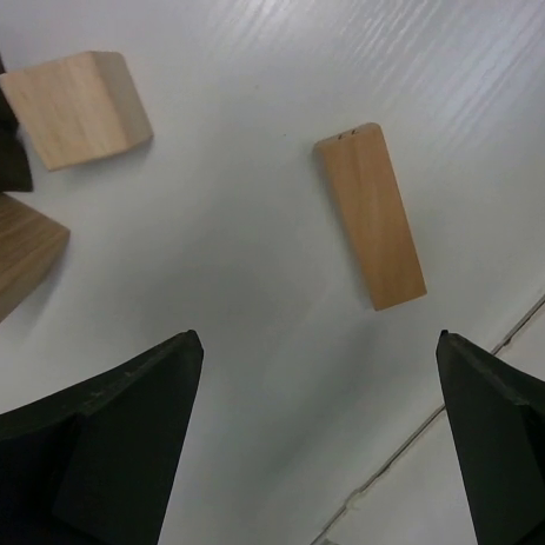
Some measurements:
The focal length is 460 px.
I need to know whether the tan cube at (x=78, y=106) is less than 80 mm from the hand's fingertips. no
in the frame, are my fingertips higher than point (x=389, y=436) Yes.
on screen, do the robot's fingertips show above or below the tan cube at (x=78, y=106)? The robot's fingertips appear below the tan cube at (x=78, y=106) in the picture.
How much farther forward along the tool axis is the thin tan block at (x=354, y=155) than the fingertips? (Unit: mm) About 64 mm.
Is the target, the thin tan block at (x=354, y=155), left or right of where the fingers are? From what I can see, right.
